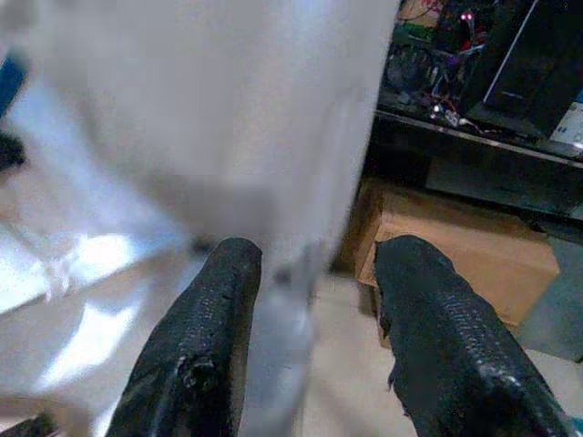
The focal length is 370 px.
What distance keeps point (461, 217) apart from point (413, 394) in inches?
40.01

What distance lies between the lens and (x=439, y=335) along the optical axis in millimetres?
65

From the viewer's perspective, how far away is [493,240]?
3.036ft

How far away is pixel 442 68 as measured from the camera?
835 mm

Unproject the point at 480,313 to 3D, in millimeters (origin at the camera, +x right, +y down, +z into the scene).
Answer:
(33, 17, 64)

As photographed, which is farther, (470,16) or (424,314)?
(470,16)

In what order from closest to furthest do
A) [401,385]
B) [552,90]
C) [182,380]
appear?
[182,380] < [401,385] < [552,90]

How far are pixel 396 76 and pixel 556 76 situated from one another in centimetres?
33.9

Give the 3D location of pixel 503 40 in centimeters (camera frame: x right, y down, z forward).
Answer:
(42.7, -35.0, 73.3)

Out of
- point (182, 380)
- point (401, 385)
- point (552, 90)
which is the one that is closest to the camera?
point (182, 380)

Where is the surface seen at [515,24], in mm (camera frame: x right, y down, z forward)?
(440, -374, 717)

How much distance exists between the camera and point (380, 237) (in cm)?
93.6

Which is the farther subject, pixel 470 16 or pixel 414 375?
pixel 470 16

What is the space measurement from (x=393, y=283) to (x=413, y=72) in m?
0.97

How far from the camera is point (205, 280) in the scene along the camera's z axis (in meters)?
0.07

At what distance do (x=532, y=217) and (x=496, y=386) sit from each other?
4.054 feet

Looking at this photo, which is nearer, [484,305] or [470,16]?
[484,305]

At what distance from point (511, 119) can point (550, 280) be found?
1.369 feet

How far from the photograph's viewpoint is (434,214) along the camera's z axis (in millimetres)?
979

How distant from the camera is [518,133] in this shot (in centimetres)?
78.8

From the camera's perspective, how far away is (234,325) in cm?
6.8

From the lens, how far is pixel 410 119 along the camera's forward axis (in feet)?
2.59
